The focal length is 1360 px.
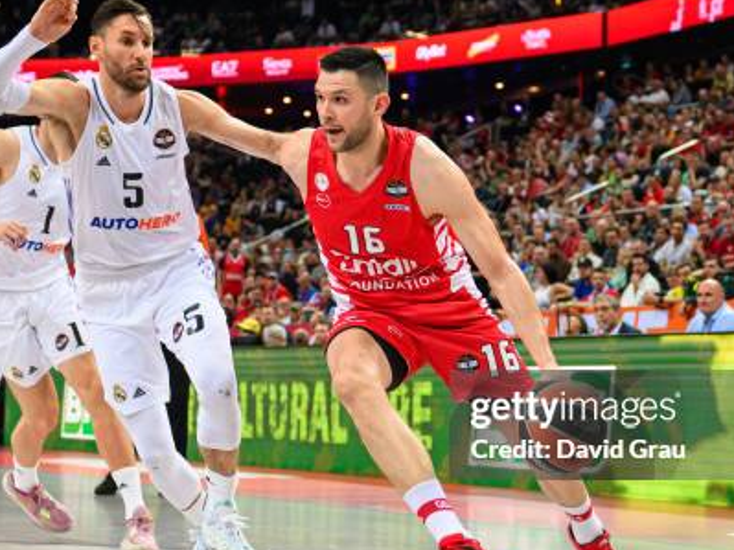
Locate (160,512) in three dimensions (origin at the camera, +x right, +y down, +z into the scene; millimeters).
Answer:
(-1340, 1544, 8830)

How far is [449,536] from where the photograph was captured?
172 inches

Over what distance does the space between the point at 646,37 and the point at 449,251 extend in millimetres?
25442

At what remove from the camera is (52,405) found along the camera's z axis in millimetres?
7394

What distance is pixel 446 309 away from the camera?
5.11 meters

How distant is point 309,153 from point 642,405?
17.6 ft

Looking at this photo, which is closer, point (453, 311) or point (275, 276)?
point (453, 311)

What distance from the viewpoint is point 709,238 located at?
1521 centimetres

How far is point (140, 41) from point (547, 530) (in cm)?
379

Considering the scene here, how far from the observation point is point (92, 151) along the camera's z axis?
5600 mm

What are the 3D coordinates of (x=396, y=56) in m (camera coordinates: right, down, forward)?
(0.75, -5.62, 35.12)

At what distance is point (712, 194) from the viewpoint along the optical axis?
16.8m

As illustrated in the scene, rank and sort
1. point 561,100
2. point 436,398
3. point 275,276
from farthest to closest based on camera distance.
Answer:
point 561,100 > point 275,276 > point 436,398

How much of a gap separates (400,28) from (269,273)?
16247 millimetres

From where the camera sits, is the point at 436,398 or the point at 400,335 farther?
the point at 436,398

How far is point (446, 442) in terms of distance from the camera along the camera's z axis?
1142cm

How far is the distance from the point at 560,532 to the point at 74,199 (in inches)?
137

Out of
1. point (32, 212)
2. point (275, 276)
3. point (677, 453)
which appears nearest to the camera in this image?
point (32, 212)

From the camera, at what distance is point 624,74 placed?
33091 millimetres

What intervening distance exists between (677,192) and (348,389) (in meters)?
13.9

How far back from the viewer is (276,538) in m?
7.20

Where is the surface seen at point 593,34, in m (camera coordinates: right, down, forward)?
(5.09, -5.42, 30.85)

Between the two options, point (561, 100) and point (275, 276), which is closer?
point (275, 276)
